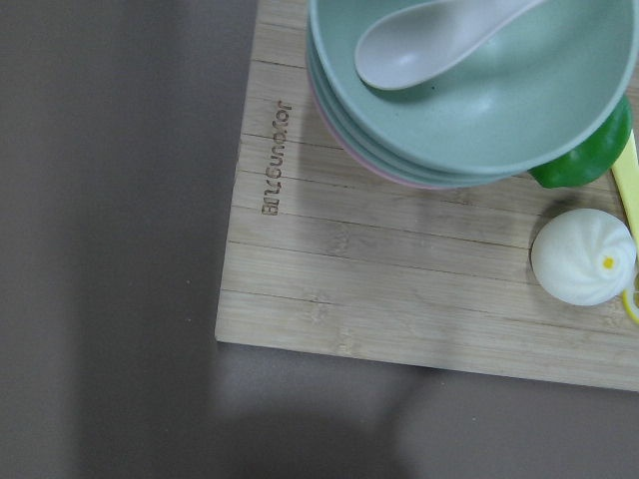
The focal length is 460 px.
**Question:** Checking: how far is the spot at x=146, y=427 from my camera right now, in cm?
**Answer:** 31

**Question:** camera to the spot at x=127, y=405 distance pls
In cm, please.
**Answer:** 31

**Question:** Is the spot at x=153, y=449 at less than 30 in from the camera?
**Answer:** Yes.

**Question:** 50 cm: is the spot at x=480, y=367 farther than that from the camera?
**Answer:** No.

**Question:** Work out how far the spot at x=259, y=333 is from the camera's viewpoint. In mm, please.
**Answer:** 295

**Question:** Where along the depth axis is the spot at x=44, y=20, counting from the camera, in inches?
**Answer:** 11

